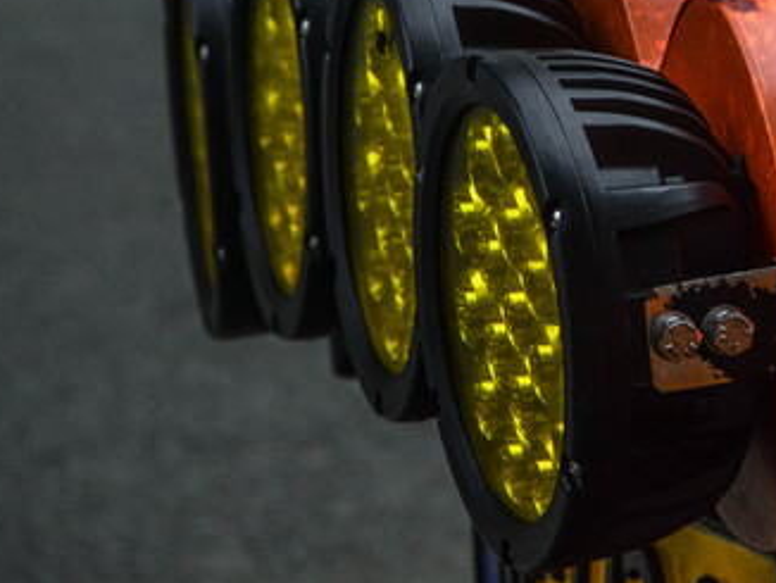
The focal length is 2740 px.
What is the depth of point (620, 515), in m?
1.14
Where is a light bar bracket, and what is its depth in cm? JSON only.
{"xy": [701, 312], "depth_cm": 112.7}
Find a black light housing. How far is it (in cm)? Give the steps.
Pixel: (608, 296)
Edge pixels: (574, 53), (636, 543)
Size in pixels = sqrt((636 - 574)**2 + (543 - 53)**2) = 494 px
True size ~ 20.5 cm
Depth = focal length * true size / size in pixels = 2740 * 20.5 / 494 = 113.7 cm
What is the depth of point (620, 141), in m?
1.13
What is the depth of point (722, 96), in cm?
118.7
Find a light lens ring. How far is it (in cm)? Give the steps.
Pixel: (503, 317)
Edge pixels: (474, 108), (527, 517)
Size in pixels = sqrt((527 - 474)**2 + (517 - 108)**2) = 412 px
True size ~ 18.1 cm
Depth = focal length * true size / size in pixels = 2740 * 18.1 / 412 = 120.4 cm
